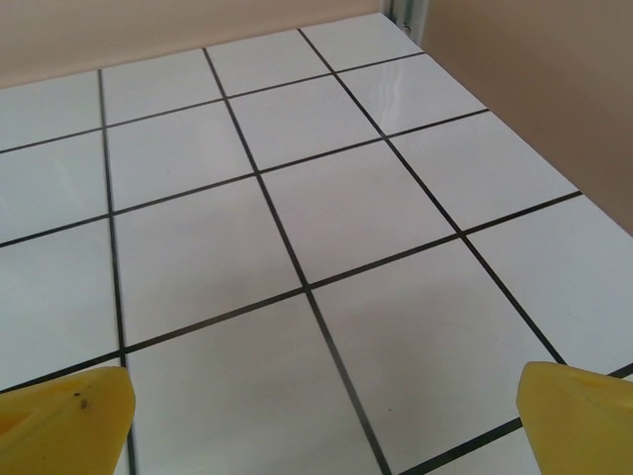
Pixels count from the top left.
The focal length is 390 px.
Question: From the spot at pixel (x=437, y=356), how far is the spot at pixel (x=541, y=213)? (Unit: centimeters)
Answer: The 3D distance between the spot at pixel (x=437, y=356) and the spot at pixel (x=541, y=213) comes to 12.4 cm.

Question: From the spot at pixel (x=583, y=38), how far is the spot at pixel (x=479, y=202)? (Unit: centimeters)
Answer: The 3D distance between the spot at pixel (x=583, y=38) and the spot at pixel (x=479, y=202) comes to 15.1 cm.

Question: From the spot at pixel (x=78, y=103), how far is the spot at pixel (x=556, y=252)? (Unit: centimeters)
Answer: The 3D distance between the spot at pixel (x=78, y=103) and the spot at pixel (x=556, y=252) comes to 38.2 cm.

